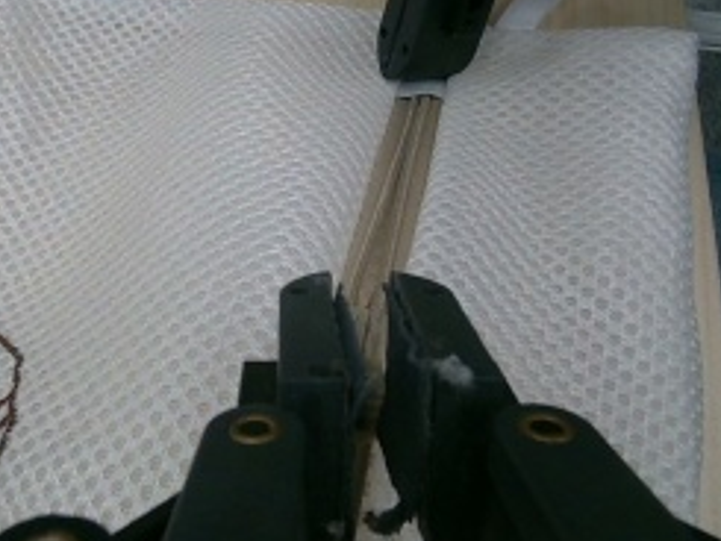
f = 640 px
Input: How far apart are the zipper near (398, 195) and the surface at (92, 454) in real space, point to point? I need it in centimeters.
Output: 9.7 centimeters
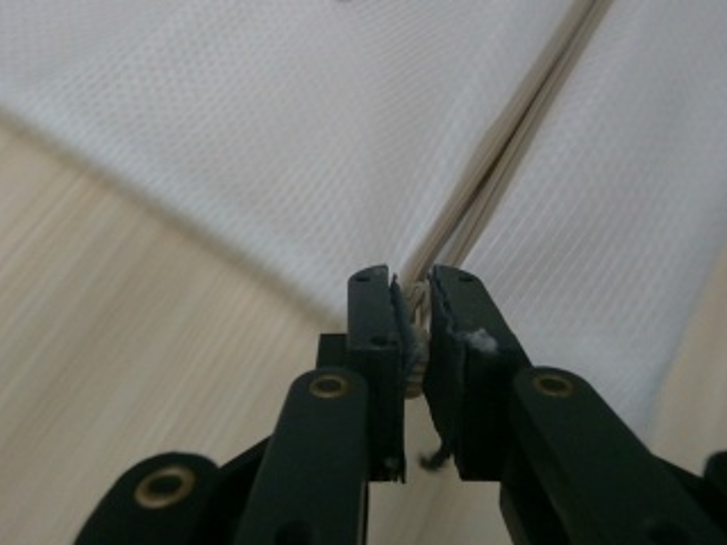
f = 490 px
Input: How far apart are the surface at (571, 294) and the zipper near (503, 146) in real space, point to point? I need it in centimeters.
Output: 5.7 centimeters
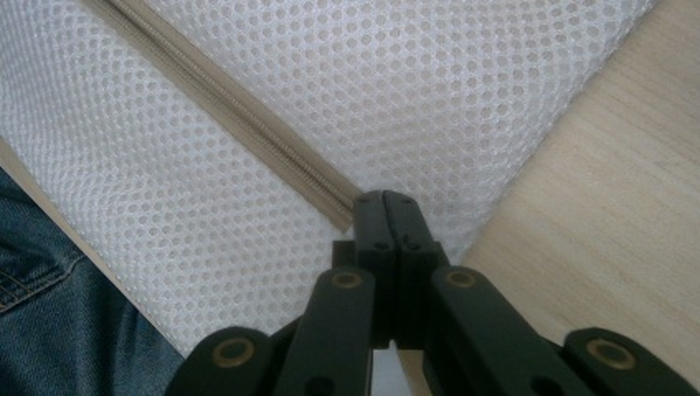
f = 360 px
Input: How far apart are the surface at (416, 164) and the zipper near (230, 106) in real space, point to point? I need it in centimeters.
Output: 6.5 centimeters
